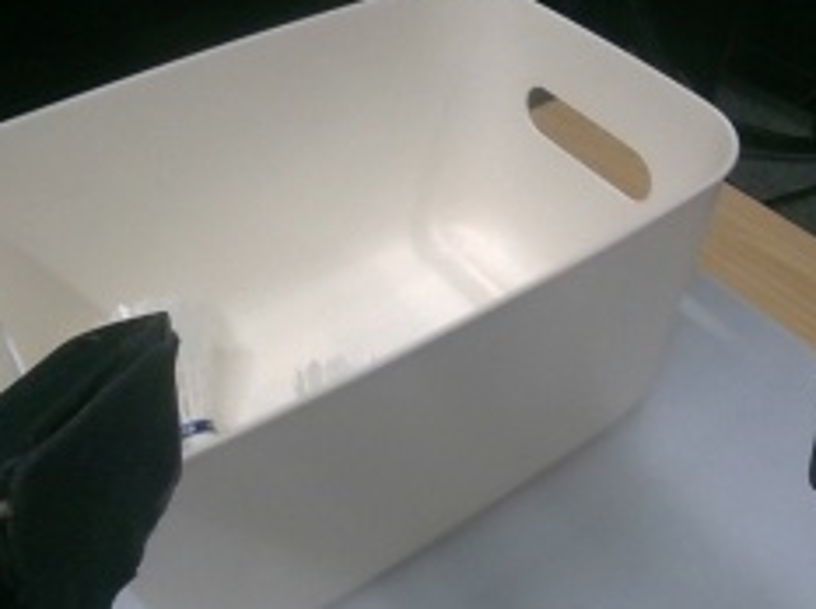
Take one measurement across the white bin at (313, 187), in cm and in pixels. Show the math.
Real size ≈ 21.8 cm
Opposite edges: (223, 48), (499, 495)
Size in the image = √((499 - 223)² + (495 - 48)²) = 525 px
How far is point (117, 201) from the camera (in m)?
0.327
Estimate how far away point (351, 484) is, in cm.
23.8
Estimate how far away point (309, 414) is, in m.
0.199
